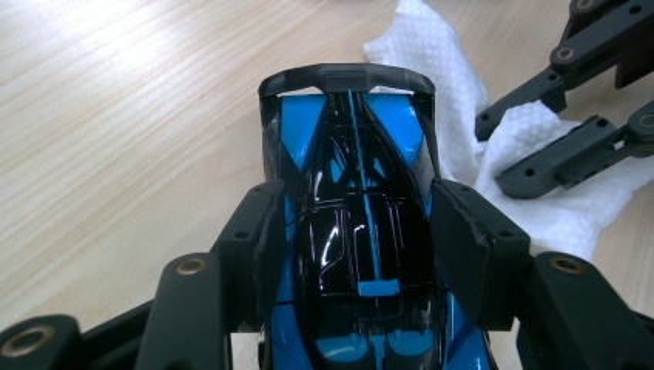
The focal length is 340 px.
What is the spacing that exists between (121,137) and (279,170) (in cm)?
9.5

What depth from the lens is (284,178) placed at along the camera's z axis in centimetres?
10.2

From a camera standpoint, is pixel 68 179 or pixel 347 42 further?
pixel 347 42

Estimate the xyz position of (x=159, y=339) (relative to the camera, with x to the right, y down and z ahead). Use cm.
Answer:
(-2.4, 2.2, 4.8)

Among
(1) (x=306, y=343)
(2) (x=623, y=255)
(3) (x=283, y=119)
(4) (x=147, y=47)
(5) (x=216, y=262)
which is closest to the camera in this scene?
(5) (x=216, y=262)

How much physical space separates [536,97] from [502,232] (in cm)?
8.7

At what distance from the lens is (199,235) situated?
13.2cm

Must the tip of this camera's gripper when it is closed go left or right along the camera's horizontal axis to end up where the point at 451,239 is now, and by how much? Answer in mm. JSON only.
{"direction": "right", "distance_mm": 21}

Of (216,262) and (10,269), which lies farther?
(10,269)

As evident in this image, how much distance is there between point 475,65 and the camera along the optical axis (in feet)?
0.612

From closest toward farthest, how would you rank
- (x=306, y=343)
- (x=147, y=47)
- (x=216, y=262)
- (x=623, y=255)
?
(x=216, y=262) → (x=306, y=343) → (x=623, y=255) → (x=147, y=47)

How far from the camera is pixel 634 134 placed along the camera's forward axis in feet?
0.355

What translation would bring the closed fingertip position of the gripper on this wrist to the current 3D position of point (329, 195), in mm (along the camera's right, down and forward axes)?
(-9, -5, -18)

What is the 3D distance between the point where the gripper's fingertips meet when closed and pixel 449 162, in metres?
0.051

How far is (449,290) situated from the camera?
0.089m

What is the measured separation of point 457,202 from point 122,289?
0.387ft

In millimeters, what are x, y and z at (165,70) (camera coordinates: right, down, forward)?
(-84, -60, 174)

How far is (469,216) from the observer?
0.243 ft

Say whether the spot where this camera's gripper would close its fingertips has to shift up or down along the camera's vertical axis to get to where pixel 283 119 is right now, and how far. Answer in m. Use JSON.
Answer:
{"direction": "up", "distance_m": 0.029}

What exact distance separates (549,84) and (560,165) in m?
0.042

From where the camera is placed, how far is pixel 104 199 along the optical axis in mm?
137

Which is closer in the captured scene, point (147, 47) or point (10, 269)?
point (10, 269)

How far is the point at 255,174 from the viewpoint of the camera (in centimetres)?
14.6

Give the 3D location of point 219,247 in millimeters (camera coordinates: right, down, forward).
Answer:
(-22, 13, 68)

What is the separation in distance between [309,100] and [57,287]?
0.370 ft

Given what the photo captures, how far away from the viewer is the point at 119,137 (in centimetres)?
15.2
